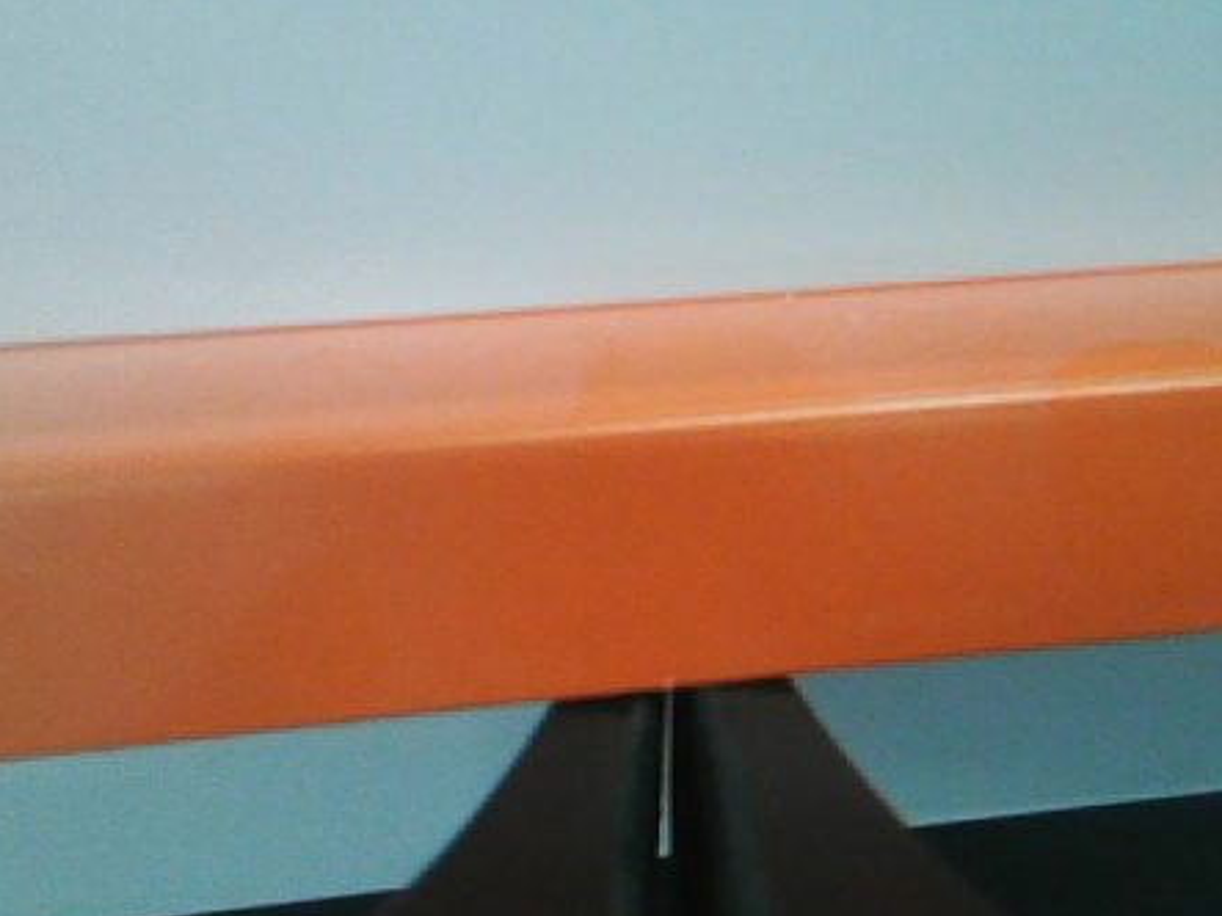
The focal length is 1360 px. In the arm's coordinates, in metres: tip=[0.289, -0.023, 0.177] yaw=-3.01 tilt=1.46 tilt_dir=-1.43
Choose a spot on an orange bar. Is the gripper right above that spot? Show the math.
Orange bar: at (197, 536)
Spot straight below the gripper: (675, 701)
Gap right in the image ~ -0.033 m
Gap up in the image ~ -0.018 m (as if seen from straight overhead; perspective puts the point's pixel above the landing spot)
Image right, in the arm's axes = (cos(yaw), sin(yaw)) = (cos(-3.01), sin(-3.01)) = (-0.991, -0.131)
Image up, in the arm's axes = (-sin(yaw), cos(yaw)) = (0.131, -0.991)
Move = gap right * image right + gap up * image up = -0.033 * (-0.991, -0.131) + (-0.018) * (0.131, -0.991) = (0.030, 0.022) m
New position = tip + move = (0.289, -0.023) + (0.030, 0.022) = (0.319, -0.001) m
Length of the move = sqrt(0.030**2 + 0.022**2) = 0.037 m
Lined up (within 0.02 m)? 0.037 >= 0.02, so no
